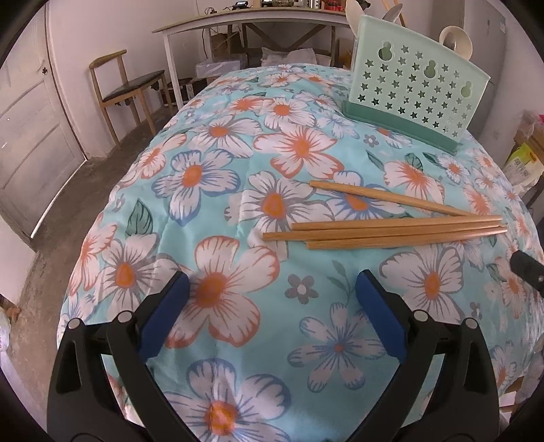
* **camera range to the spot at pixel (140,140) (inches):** 46.3
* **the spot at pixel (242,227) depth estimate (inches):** 4.8
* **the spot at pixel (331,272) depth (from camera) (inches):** 4.2
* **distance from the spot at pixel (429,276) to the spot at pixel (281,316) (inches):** 3.7
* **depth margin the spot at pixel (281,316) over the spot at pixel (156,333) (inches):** 1.0
